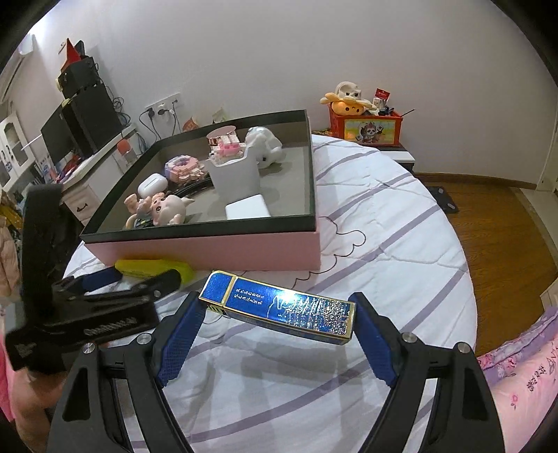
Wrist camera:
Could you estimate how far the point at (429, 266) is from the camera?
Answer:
Approximately 5.9 inches
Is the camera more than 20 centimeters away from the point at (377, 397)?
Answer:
Nope
